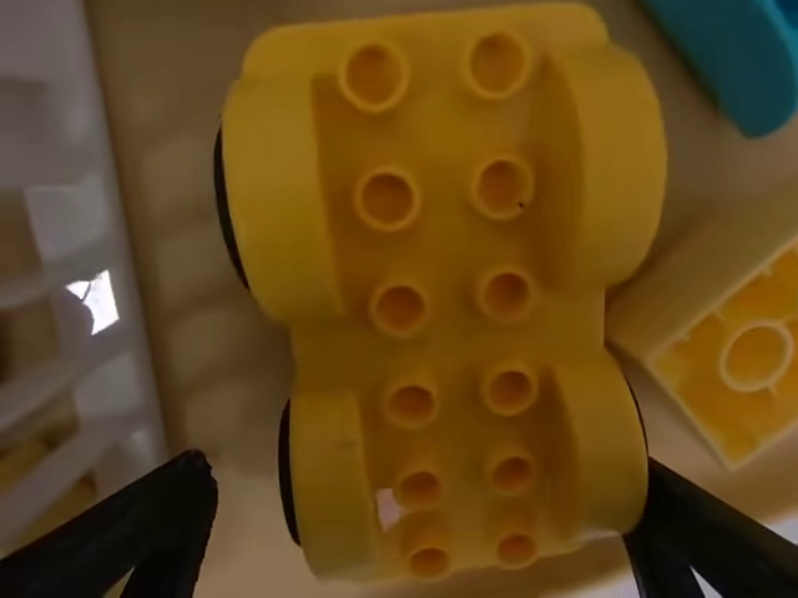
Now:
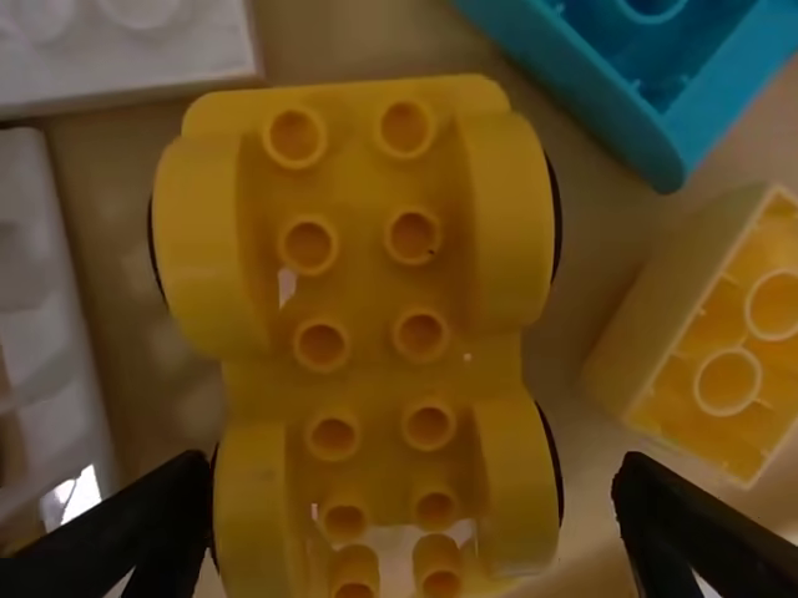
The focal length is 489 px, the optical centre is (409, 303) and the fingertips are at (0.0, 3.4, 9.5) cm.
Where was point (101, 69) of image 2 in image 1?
out of view
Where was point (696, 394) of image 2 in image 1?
[722, 360]
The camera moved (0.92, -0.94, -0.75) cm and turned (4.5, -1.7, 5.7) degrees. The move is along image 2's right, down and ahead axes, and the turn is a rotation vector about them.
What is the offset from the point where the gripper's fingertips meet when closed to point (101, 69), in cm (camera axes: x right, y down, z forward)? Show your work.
In image 1: out of view, so can't triangulate
Depth by eye ≈ 7.8 cm
Right of the camera = (x - centre x) × depth / focal length = (101 - 409) × 7.8 / 489 = -4.9 cm
Down from the camera = (y - centre y) × depth / focal length = (69 - 303) × 7.8 / 489 = -3.7 cm
From the fingertips = (right, down, depth) - fingertips = (-4.9, -3.7, 7.8) - (0.0, 3.4, 9.5) = (-4.9, -7.1, -1.7) cm
Between the fingers? no
